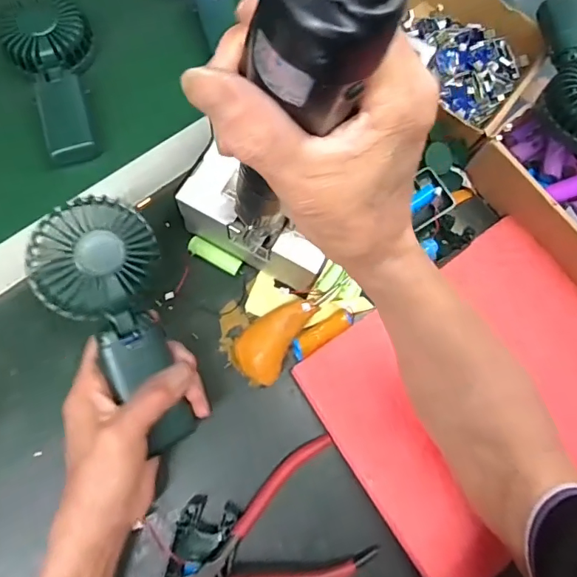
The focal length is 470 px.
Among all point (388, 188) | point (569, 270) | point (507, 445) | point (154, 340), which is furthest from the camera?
point (569, 270)

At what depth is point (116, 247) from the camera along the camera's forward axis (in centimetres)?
32.6

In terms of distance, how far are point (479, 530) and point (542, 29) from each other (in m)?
0.449

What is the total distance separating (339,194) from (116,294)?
21.1cm

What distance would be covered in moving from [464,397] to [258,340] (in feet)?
0.533

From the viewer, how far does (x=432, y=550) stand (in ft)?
1.211

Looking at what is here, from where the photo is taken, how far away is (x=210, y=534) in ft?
1.251

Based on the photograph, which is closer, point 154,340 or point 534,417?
point 534,417

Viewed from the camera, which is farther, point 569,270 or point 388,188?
point 569,270

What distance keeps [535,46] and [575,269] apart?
232 mm

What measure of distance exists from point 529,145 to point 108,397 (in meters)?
0.414

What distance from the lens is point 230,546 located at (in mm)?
360

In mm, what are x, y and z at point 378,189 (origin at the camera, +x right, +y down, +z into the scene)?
(35, -40, 177)

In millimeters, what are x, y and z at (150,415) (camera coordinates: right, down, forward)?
(-89, 76, 321)

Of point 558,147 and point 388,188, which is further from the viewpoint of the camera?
point 558,147

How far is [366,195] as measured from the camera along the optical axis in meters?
0.176

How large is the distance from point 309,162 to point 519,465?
251 millimetres

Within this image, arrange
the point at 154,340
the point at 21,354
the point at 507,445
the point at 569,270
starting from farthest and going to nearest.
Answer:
1. the point at 569,270
2. the point at 21,354
3. the point at 154,340
4. the point at 507,445

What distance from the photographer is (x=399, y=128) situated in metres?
0.161

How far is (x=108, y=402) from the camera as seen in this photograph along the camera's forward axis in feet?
1.091

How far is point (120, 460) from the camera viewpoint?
0.306 m

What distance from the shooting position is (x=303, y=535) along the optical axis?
1.303 feet

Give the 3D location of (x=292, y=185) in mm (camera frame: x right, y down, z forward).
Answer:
(1, -38, 162)
